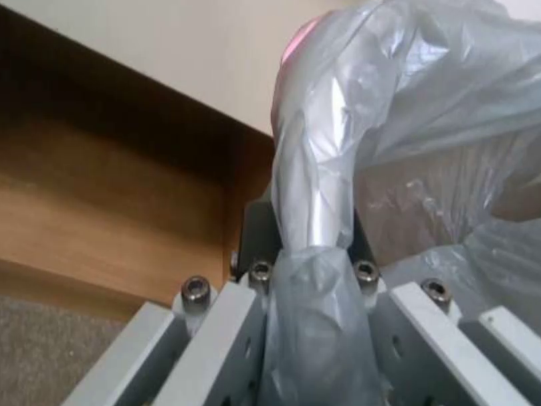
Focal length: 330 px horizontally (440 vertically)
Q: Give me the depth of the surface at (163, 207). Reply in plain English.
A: Seen from the camera, the surface at (163, 207) lies at a depth of 46.4 cm.
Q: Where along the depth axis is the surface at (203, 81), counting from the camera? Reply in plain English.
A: From where the picture was taken, the surface at (203, 81) is about 24.7 cm away.
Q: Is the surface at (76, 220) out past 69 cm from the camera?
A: no
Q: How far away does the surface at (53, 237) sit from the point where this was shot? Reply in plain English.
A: Along the camera's viewing axis, the surface at (53, 237) is 36.3 cm out.
